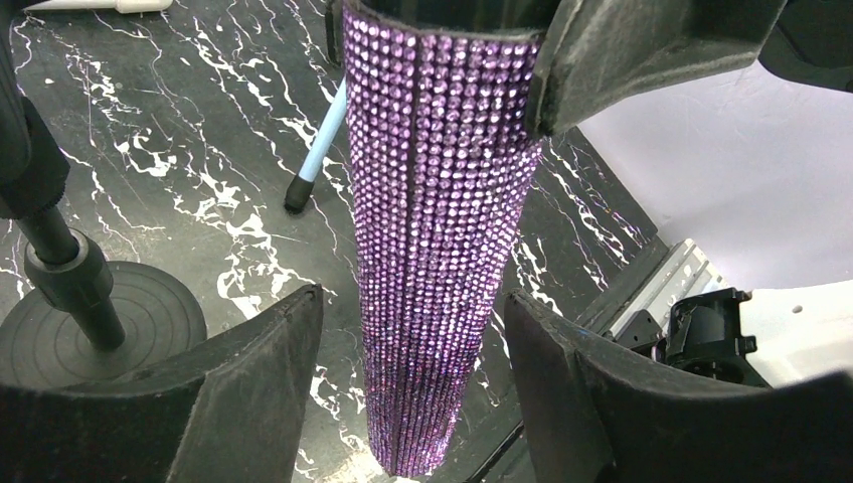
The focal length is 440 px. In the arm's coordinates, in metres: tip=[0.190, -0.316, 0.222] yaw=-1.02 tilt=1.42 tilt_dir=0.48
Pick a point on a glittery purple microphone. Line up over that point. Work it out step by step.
Glittery purple microphone: pixel (446, 153)
Going straight down, the gripper lands at: (286, 401)
Error right in the picture ≈ -0.030 m (measured parallel to the ground, though from here the point appears right of the landing spot)
Error up in the picture ≈ -0.009 m (measured parallel to the ground, though from here the point appears above the landing spot)
Picture right, in the arm's axes = (cos(yaw), sin(yaw)) = (cos(-1.02), sin(-1.02)) = (0.523, -0.852)
Picture up, in the arm's axes = (-sin(yaw), cos(yaw)) = (0.852, 0.523)
Move = error right × picture right + error up × picture up = -0.030 × (0.523, -0.852) + (-0.009) × (0.852, 0.523) = (-0.023, 0.021) m
Goal = tip + move = (0.190, -0.316) + (-0.023, 0.021) = (0.167, -0.295) m
Distance to move = √((-0.023)² + 0.021²) = 0.031 m
Lined up before the move (within 0.02 m)? 0.031 ≥ 0.02, so no
